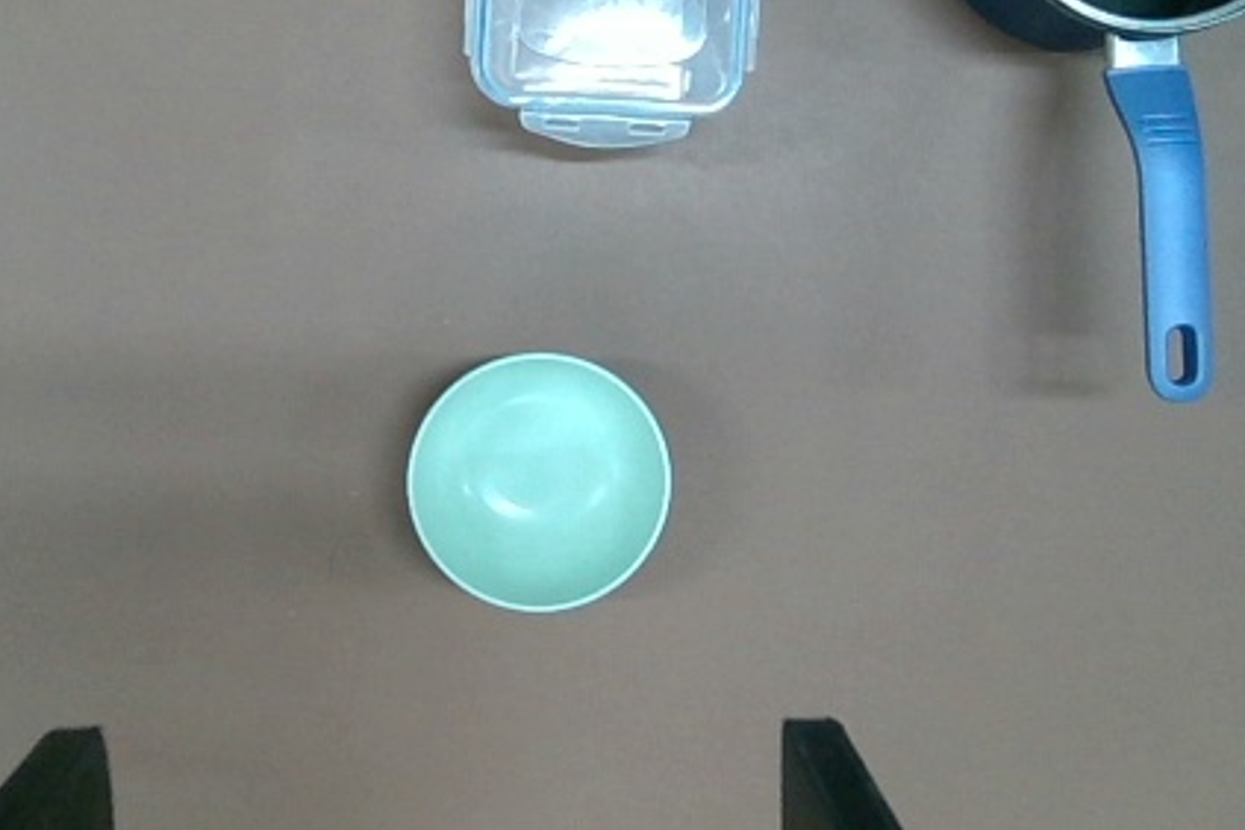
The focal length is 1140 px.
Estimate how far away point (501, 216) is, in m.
0.62
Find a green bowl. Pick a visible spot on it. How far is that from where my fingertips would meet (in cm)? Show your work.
Where the fingertips would meet: at (447, 743), depth: about 16.4 cm
Green bowl: at (543, 484), depth: about 63.1 cm
Forward = object depth - fingertip depth = 63.1 - 16.4 = 46.7 cm
Right of the fingertips: about 2.2 cm
Down from the fingertips: about 2.6 cm
Distance = sqrt(forward^2 + right^2 + down^2) = sqrt(46.7^2 + 2.2^2 + 2.6^2) = 46.8 cm
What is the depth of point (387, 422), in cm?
63.2
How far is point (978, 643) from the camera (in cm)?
64.5
